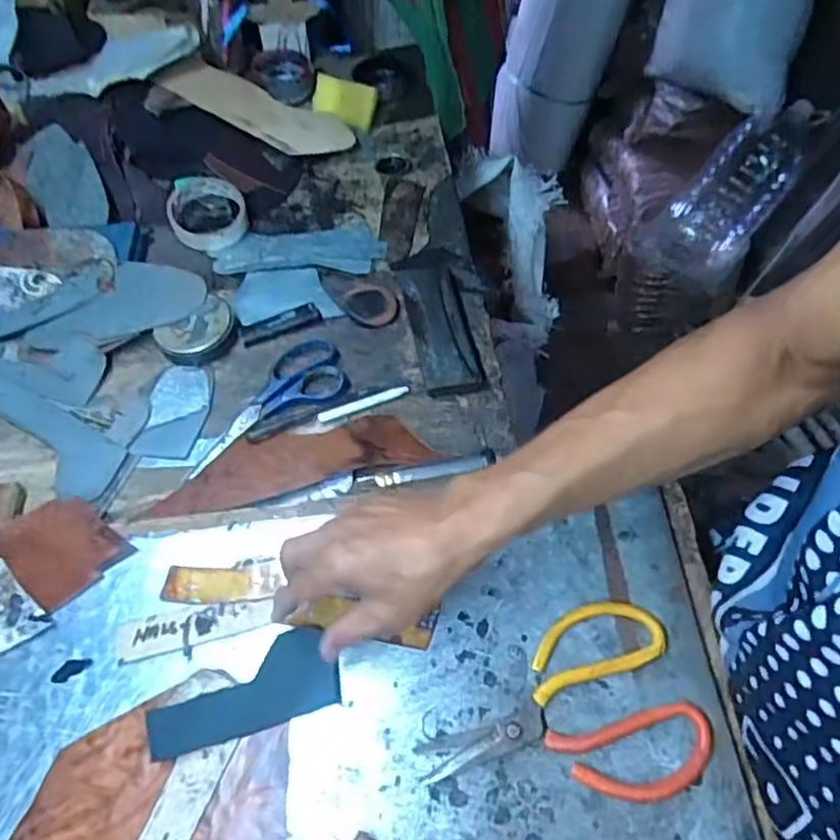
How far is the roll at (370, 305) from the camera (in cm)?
66.1
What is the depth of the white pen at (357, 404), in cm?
59.3
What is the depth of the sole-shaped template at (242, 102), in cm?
81.4
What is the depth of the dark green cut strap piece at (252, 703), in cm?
44.5
